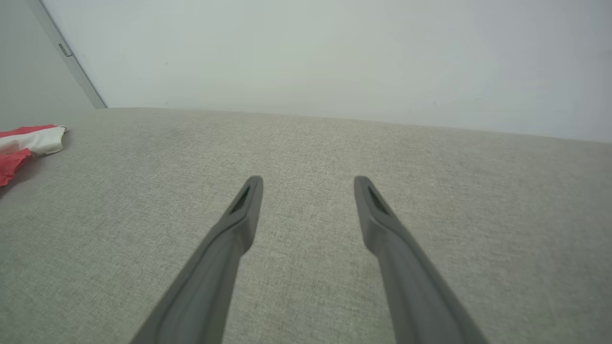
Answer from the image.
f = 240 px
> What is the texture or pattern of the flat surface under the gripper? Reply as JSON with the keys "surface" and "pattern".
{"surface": "flat grey surface", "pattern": "finely speckled"}
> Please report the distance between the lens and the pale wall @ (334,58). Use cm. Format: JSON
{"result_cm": 44.5}
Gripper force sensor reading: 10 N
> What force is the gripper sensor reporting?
10 N
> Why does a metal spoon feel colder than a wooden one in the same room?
Metal conducts heat away from your hand faster than wood does.
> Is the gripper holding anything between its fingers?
No, nothing.
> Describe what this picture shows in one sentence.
Two grey gripper fingers reach out over a speckled grey surface with a pale wall behind it and some red and white fabric-like material at the left edge.
